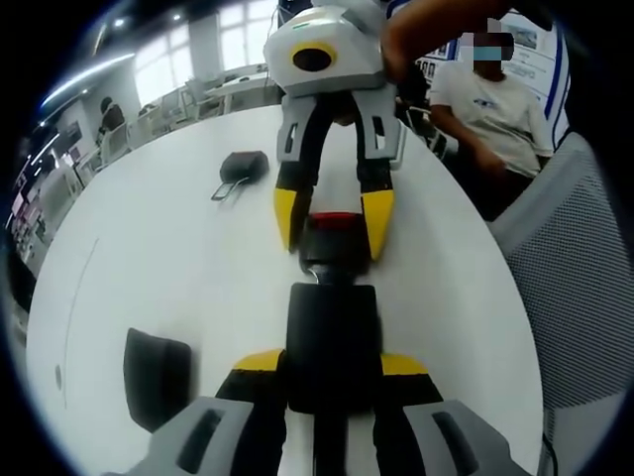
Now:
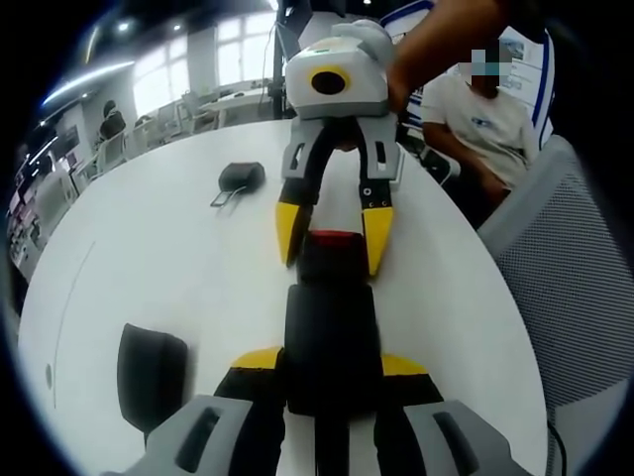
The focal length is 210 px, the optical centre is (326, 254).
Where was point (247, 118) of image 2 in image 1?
[252, 102]
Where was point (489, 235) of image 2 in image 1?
[503, 233]
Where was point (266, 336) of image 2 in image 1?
[268, 339]
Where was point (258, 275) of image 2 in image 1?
[260, 273]
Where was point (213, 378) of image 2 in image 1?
[215, 380]
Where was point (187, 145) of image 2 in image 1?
[192, 132]
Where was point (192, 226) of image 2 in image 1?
[194, 221]
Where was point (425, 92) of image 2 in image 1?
[435, 77]
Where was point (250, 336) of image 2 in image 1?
[252, 339]
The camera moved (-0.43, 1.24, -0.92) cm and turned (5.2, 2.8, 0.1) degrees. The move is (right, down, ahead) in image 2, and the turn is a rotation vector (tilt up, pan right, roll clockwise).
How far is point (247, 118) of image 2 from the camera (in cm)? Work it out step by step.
Same point in image 1: (252, 102)
Lens distortion: too large to triangulate
Estimated depth: about 177.4 cm
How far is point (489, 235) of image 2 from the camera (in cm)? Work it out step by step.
Same point in image 1: (503, 233)
Lens distortion: too large to triangulate
Estimated depth: about 20.0 cm
